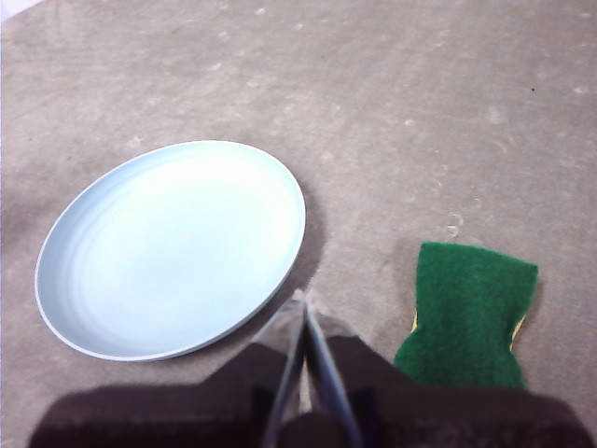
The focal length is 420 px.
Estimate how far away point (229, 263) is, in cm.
31.0
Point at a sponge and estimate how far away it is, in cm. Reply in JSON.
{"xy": [473, 289], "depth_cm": 24.1}
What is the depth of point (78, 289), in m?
0.305
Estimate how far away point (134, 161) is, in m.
0.374
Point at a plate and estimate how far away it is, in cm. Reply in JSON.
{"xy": [179, 243], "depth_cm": 32.8}
